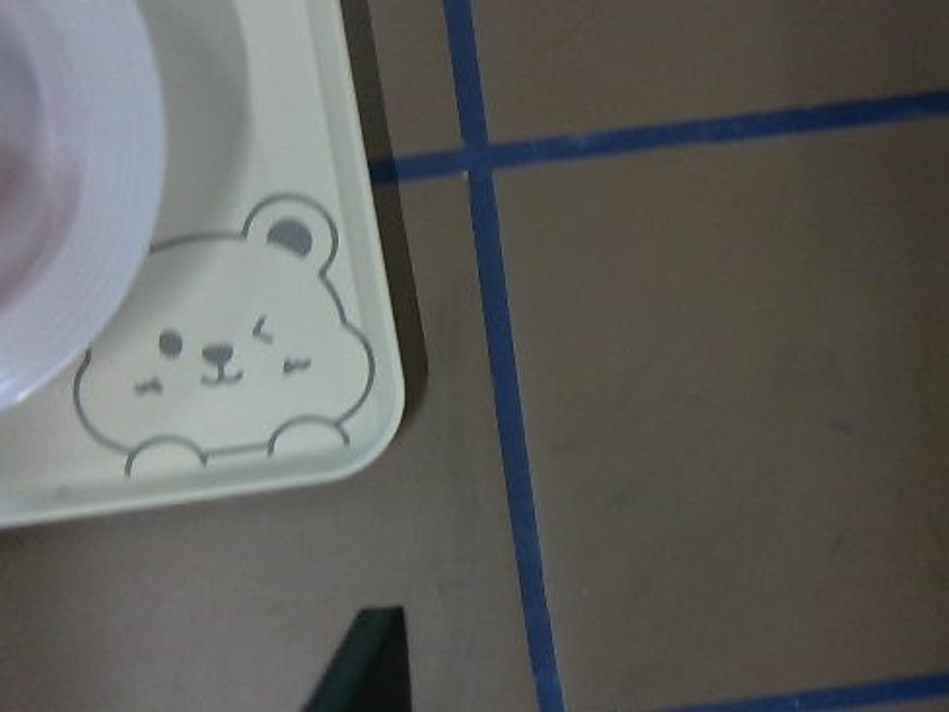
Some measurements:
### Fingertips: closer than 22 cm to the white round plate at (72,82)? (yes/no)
no

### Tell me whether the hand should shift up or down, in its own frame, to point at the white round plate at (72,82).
up

